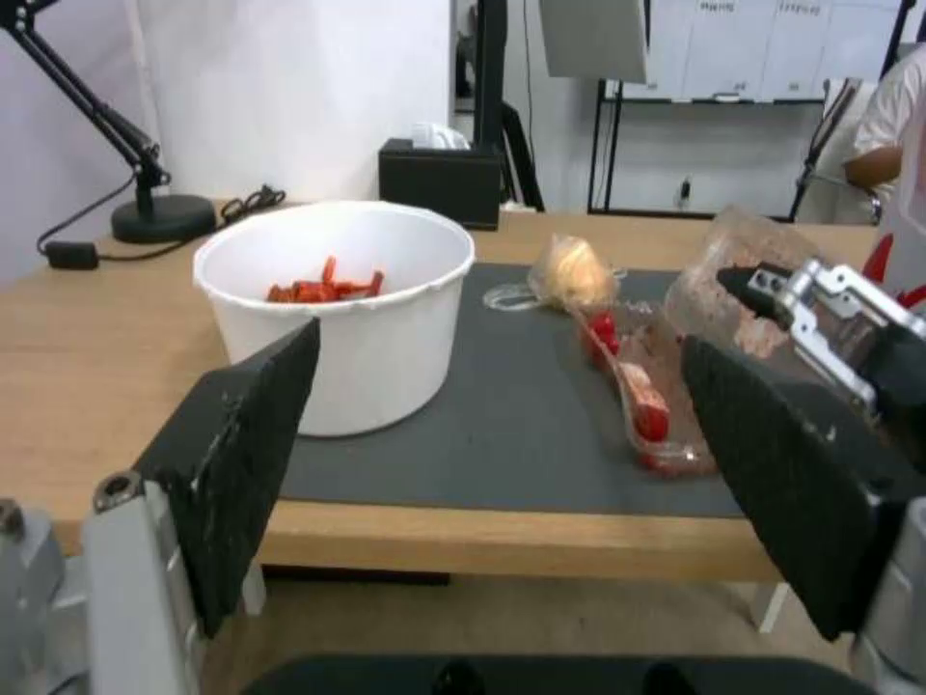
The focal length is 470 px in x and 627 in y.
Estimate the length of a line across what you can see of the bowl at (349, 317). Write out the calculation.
Actual span ≈ 17.9 cm
Edge pixels: (219, 327), (458, 309)
Span in pixels = √((458 − 219)² + (327 − 309)²) = 240 px
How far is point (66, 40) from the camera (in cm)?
77.6
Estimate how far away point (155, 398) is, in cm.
40.2
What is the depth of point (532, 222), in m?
0.83
